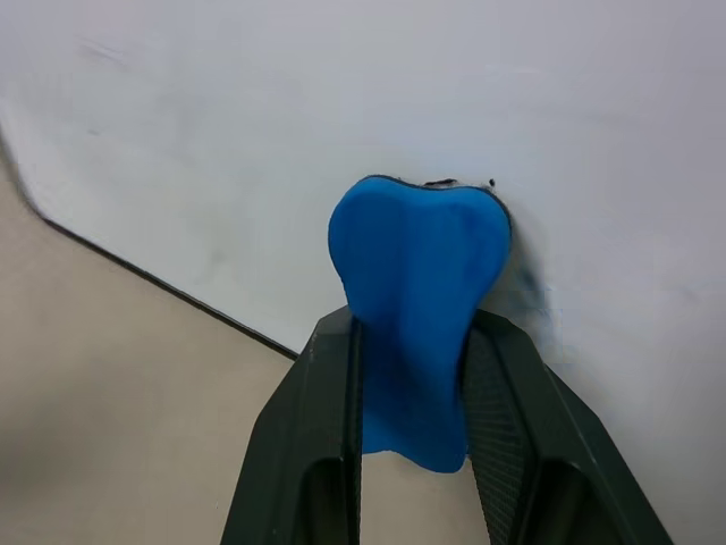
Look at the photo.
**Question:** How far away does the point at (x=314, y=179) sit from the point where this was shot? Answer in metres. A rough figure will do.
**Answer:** 0.10 metres

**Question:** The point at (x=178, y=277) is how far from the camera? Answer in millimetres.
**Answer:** 146 millimetres

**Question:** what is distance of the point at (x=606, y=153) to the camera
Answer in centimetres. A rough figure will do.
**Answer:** 7 centimetres

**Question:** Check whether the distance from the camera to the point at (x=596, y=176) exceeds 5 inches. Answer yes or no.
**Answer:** no

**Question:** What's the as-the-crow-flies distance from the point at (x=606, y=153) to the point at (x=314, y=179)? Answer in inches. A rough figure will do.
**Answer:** 2 inches

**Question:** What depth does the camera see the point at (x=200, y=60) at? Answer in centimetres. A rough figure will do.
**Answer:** 10 centimetres

